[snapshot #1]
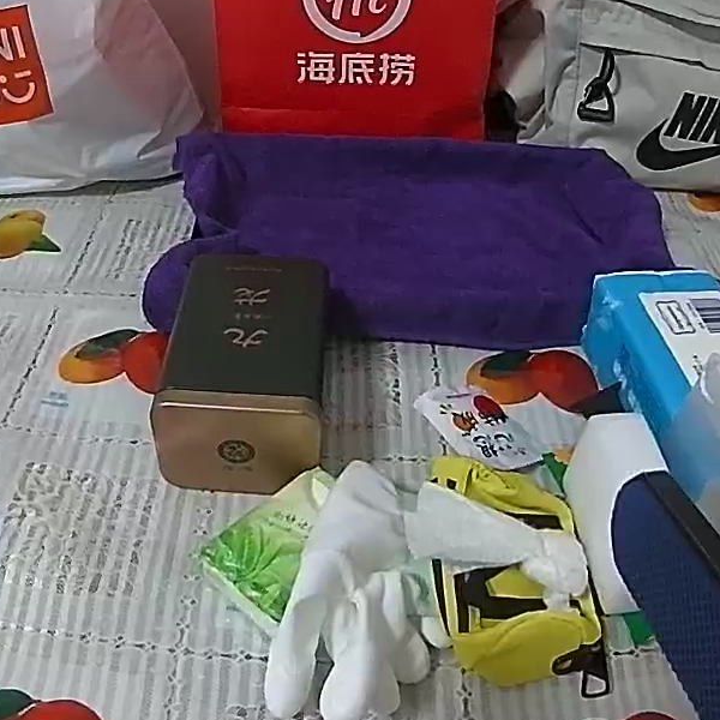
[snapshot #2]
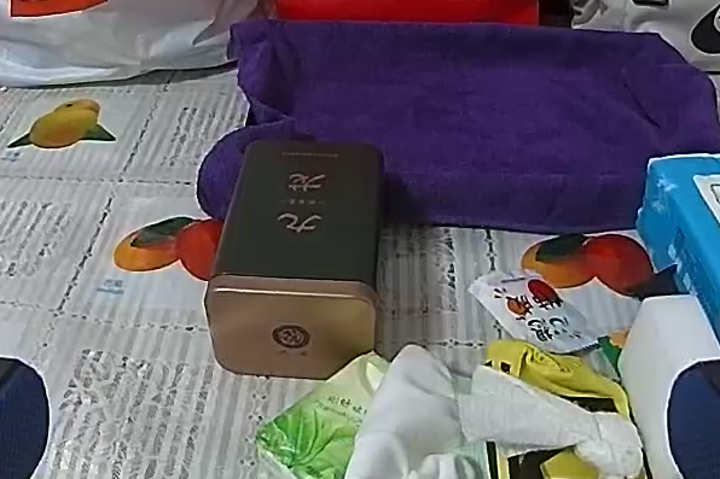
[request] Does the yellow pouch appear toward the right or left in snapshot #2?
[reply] right
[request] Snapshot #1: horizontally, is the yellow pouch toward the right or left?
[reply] right
